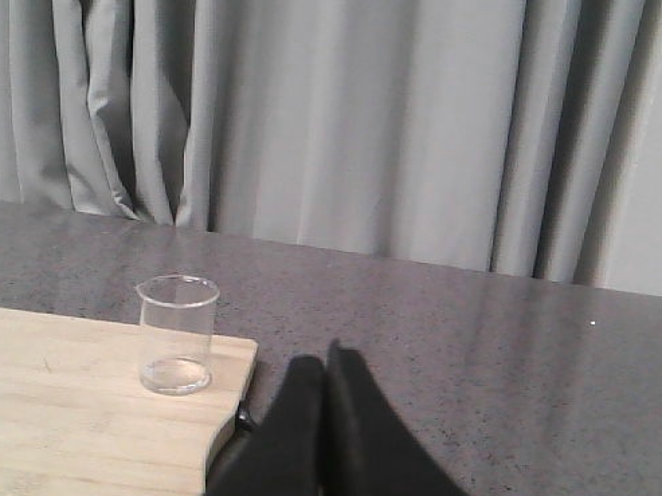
1. Out of the spot at pixel (651,401) and the spot at pixel (505,468), which is closer in?
Closer: the spot at pixel (505,468)
2. Give an estimate of the distance between the spot at pixel (561,65) and the spot at pixel (245,251). A rough figure will do.
Around 0.41 metres.
3. More than 1 metre between the camera and the spot at pixel (245,251)?
no
4. Relative to the camera, is the spot at pixel (380,302) farther off than the spot at pixel (331,358)?
yes
5. Tell me the distance from the camera to the spot at pixel (561,65). A rough figure will do.
Roughly 0.71 metres from the viewpoint.
6. Looking at this photo, what's the depth of the spot at pixel (333,16)? A rough figure will do.
0.72 metres.
7. The spot at pixel (331,358) is how far from the spot at pixel (505,468)? A rough figure will do.
Straight line: 0.34 metres.
